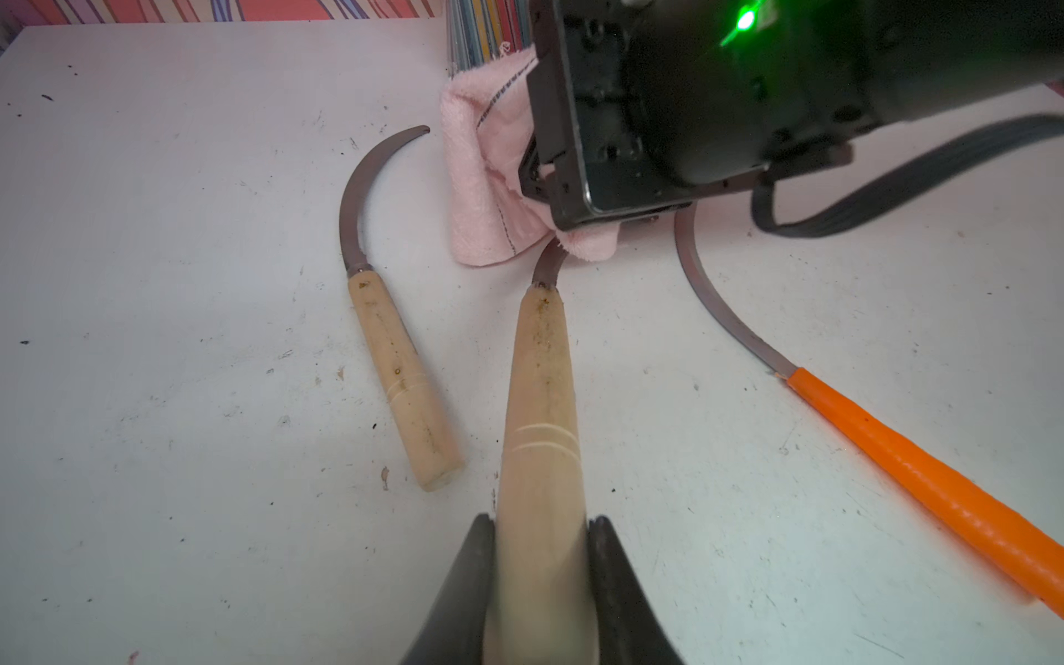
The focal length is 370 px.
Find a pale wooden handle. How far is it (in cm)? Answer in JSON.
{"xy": [426, 435], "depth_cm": 17.8}
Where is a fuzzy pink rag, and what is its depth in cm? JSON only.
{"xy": [500, 223], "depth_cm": 23.3}
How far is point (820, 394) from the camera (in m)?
0.216
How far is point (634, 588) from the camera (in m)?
0.063
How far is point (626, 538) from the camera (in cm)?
18.2
